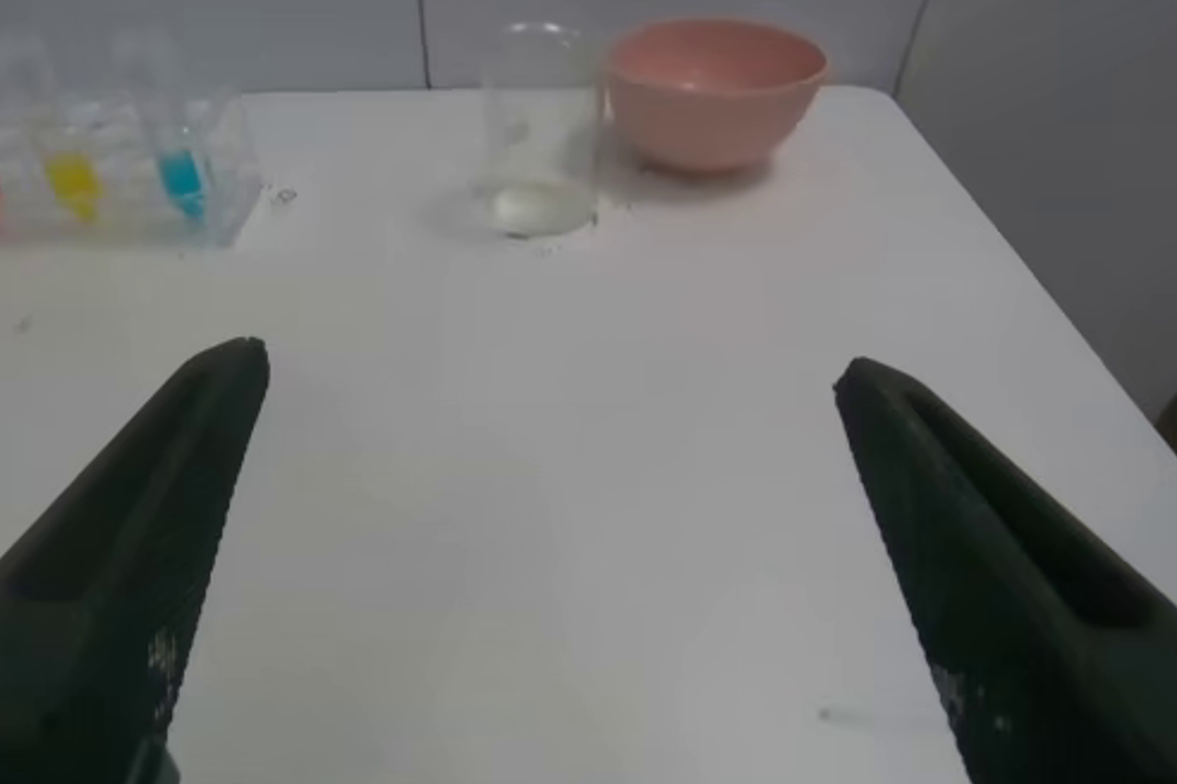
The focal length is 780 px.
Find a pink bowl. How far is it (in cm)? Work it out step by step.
Location: (716, 120)
Opposite edges: (611, 96), (812, 96)
Size in pixels = 812 - 611 = 201 px
Real size ≈ 12.4 cm
Depth = focal length * real size / size in pixels = 780 * 12.4 / 201 = 48.1 cm
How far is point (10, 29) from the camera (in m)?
0.663
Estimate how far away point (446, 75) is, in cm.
66.8
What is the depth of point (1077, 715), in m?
0.070
